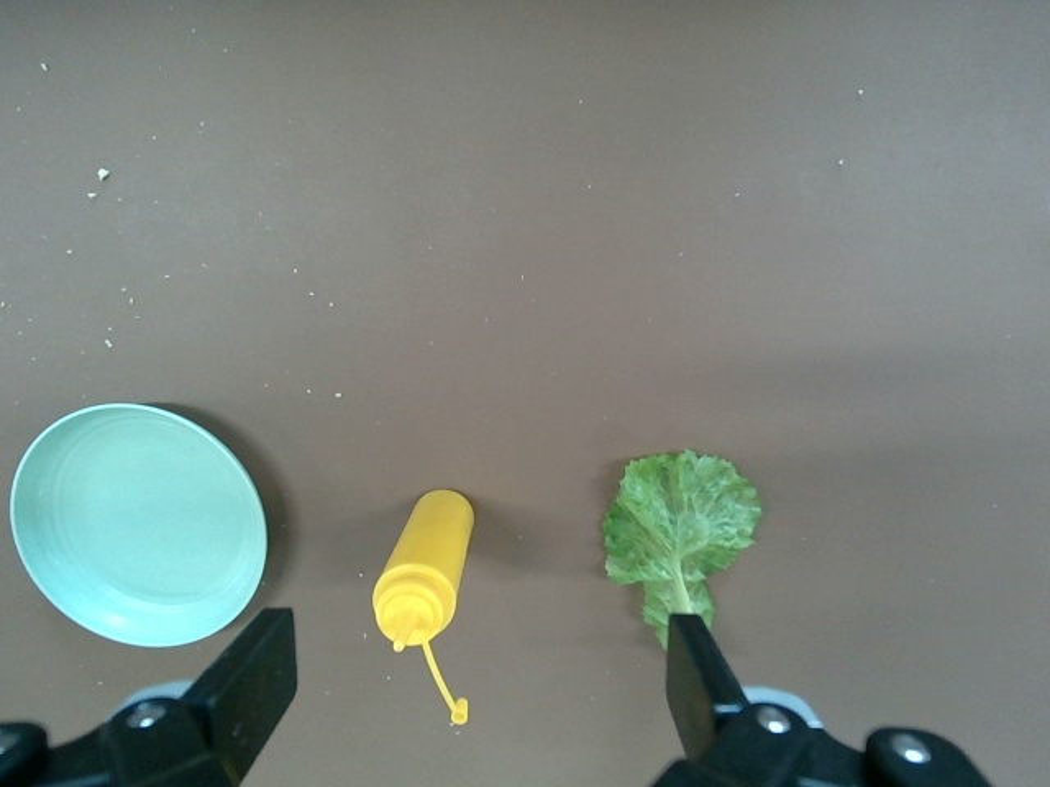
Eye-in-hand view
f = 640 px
Test: the plate near 140,520 width greater than 9.1cm? Reply YES or NO.
Answer: YES.
